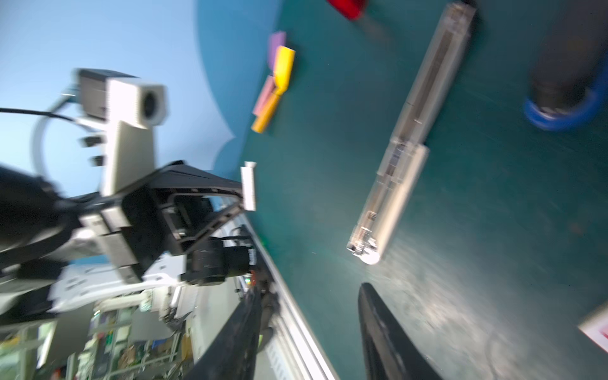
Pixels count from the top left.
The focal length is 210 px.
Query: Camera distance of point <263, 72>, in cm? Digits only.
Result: 65.8
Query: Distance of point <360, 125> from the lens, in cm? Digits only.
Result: 32.0
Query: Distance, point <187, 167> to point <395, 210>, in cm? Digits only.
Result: 22.9
